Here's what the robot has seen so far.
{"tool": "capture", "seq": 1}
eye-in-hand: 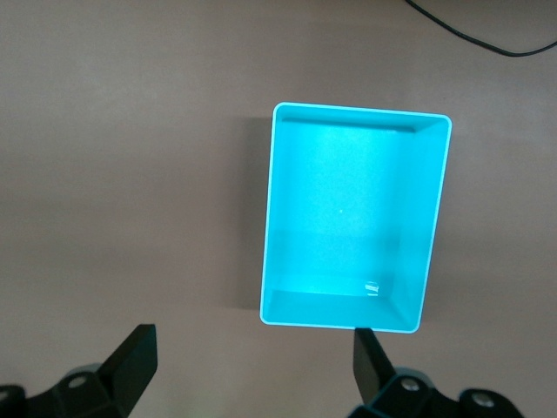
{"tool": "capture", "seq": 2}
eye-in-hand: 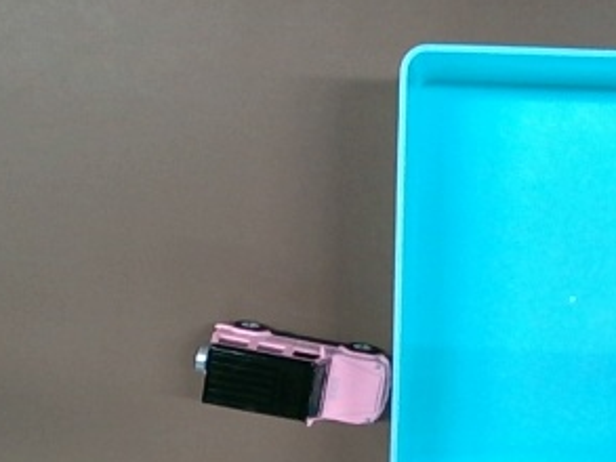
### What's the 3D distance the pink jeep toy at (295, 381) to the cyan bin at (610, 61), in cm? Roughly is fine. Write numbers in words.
twenty-eight centimetres

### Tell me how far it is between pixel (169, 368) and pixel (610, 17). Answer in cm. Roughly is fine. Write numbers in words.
thirty-nine centimetres

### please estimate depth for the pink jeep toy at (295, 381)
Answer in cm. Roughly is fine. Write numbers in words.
fifty-four centimetres

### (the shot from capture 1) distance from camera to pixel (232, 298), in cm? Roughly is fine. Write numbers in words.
sixty centimetres

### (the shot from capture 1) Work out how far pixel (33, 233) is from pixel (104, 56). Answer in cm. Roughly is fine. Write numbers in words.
thirty-three centimetres

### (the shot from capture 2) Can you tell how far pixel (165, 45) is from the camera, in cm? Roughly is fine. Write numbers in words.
fifty-eight centimetres

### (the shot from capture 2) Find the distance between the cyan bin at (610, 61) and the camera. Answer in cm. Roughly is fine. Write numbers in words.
forty-five centimetres

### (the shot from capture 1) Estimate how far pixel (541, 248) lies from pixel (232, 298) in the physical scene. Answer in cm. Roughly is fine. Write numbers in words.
fifty-five centimetres

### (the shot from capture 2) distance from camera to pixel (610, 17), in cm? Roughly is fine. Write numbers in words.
fifty-four centimetres

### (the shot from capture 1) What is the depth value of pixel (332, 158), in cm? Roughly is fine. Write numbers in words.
fifty-six centimetres

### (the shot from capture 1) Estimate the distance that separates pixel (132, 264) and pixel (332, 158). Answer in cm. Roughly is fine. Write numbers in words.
thirty-nine centimetres

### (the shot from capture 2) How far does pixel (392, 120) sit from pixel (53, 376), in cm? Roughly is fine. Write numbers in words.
thirty-one centimetres

